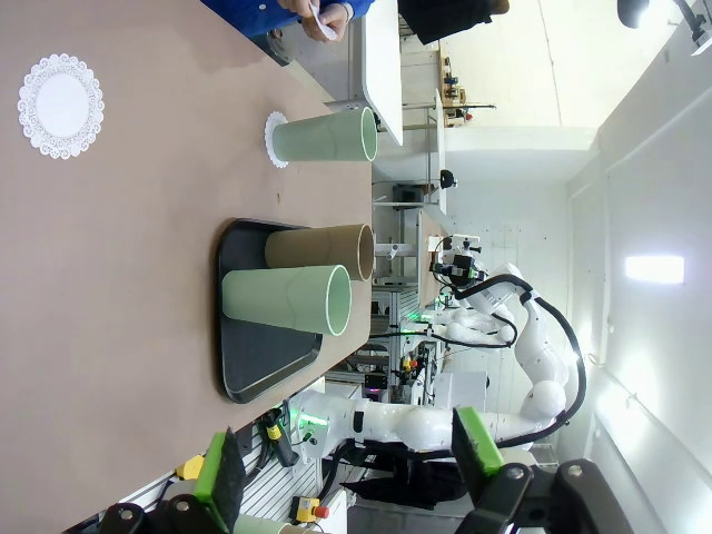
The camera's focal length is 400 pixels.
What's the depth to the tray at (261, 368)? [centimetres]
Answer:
The depth is 61.8cm.
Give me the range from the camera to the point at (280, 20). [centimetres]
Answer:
The camera is 68.1cm from the point at (280, 20).
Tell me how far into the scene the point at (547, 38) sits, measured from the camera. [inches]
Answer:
About 135.9in from the camera.
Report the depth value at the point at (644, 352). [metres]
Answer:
Estimated at 2.717m.
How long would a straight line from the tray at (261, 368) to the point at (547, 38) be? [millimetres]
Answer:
approx 4465mm
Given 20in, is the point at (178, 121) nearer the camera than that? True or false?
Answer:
True.
